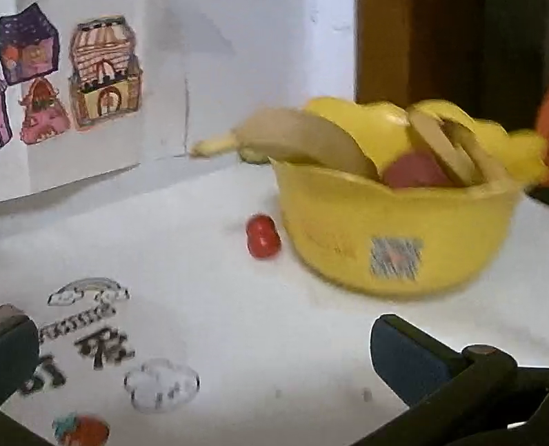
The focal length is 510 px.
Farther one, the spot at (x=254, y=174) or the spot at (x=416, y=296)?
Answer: the spot at (x=254, y=174)
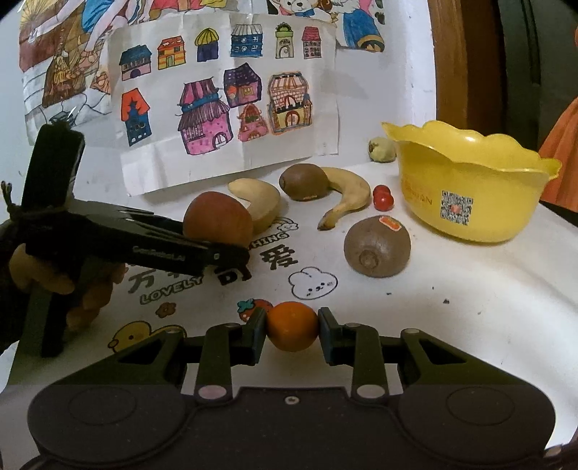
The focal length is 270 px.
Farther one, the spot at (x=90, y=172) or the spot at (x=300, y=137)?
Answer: the spot at (x=300, y=137)
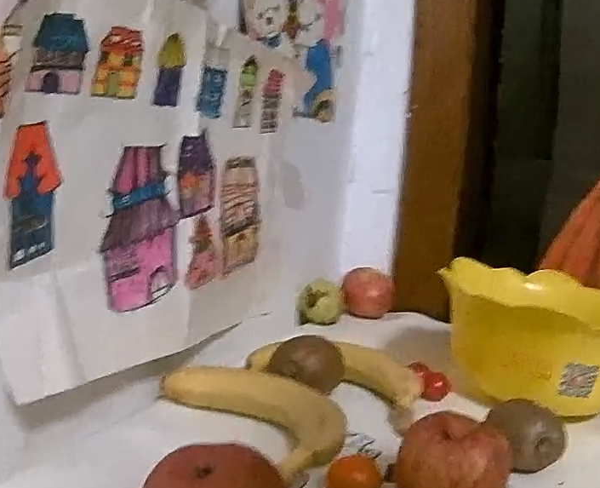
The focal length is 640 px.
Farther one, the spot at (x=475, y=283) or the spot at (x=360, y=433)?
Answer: the spot at (x=475, y=283)
